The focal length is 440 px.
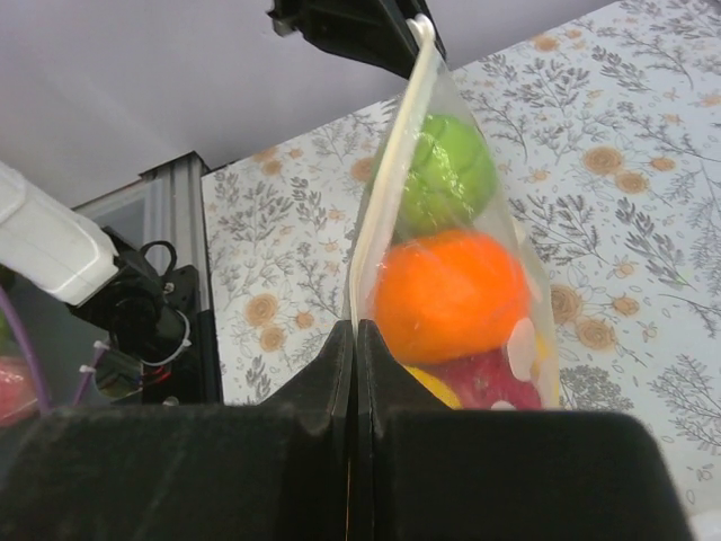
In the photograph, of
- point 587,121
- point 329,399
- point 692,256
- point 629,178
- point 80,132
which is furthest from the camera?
point 80,132

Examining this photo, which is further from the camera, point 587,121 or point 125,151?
point 125,151

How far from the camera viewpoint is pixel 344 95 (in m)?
0.649

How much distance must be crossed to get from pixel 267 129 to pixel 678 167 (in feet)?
1.718

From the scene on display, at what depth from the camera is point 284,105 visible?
2.101 feet

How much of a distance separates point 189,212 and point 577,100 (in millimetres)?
518

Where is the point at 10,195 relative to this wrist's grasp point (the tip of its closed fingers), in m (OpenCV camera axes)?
(-0.242, -0.075, 0.155)

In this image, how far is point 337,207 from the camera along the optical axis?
21.14 inches

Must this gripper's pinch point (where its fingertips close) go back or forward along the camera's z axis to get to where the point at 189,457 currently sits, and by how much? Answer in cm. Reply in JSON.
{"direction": "back", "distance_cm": 11.8}

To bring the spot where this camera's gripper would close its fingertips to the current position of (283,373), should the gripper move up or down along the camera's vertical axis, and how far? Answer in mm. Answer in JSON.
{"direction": "down", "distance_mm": 79}

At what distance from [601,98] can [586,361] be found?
0.330m

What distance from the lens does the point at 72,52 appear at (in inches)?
20.40

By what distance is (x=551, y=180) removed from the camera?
47.5cm

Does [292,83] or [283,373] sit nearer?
[283,373]

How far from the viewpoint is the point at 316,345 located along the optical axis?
448 millimetres

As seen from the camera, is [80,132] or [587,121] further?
[80,132]

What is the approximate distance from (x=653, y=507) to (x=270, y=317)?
46.6 centimetres

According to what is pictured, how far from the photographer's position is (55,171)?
0.631 metres

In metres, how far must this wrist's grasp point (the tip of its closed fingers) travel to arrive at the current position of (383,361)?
0.046

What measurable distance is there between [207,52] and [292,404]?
59.7cm

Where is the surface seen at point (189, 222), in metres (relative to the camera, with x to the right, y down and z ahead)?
(-0.232, -0.072, 0.599)

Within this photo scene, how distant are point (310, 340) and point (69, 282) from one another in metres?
0.217

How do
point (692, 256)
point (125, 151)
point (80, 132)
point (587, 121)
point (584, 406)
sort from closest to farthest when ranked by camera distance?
point (584, 406) < point (692, 256) < point (587, 121) < point (80, 132) < point (125, 151)

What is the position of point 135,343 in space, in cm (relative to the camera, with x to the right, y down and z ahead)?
(-21.8, 6.6, 42.6)

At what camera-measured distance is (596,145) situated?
0.484 meters

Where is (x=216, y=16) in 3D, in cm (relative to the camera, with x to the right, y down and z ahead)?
(-17.3, -31.2, 52.8)

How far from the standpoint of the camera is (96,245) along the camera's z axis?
1.187ft
